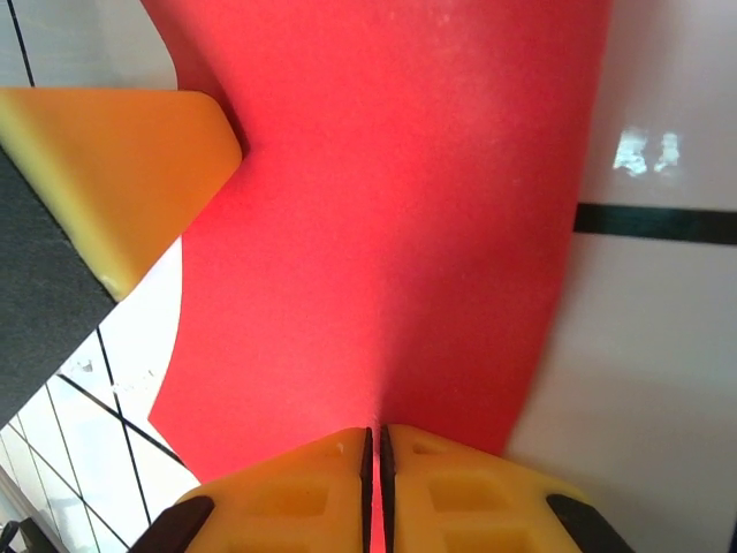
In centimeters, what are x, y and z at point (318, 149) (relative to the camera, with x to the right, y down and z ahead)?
(-0.9, -2.5, 8.5)

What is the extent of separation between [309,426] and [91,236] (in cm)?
6.6

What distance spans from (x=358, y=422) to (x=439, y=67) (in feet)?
0.23

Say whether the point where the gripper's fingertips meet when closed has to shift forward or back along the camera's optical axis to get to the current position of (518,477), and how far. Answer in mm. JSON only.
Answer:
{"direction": "back", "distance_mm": 25}

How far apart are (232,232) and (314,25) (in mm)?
50

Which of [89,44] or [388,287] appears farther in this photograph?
[89,44]

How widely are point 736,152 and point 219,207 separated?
0.10 meters

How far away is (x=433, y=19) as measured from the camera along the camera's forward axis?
6.4 centimetres

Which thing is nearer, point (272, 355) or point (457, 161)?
point (457, 161)

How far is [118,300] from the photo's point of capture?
3.01 inches

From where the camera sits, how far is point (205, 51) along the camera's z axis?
95 mm

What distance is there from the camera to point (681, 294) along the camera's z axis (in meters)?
0.06

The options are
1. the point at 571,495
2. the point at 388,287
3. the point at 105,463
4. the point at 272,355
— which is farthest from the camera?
the point at 105,463

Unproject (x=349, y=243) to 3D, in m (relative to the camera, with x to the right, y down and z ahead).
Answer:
(-0.004, -0.007, 0.086)

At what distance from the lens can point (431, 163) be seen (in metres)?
0.07

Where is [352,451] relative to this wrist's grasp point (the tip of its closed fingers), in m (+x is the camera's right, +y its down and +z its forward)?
(-0.005, -0.006, -0.016)

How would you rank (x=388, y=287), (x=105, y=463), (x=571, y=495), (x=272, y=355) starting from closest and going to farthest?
(x=571, y=495) < (x=388, y=287) < (x=272, y=355) < (x=105, y=463)

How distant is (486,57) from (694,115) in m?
0.03

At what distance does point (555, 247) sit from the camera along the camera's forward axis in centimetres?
6.4

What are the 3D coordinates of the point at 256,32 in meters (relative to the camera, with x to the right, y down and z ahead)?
(-0.021, -0.047, 0.085)

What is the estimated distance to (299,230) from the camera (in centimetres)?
9.4

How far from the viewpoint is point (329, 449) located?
0.08 m

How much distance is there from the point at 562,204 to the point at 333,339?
0.05 metres

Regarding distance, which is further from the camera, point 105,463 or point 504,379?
point 105,463

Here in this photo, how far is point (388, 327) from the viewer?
86 mm

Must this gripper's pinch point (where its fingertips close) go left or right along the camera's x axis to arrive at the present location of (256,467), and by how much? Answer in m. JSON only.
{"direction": "left", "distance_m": 0.020}

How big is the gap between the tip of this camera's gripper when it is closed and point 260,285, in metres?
0.04
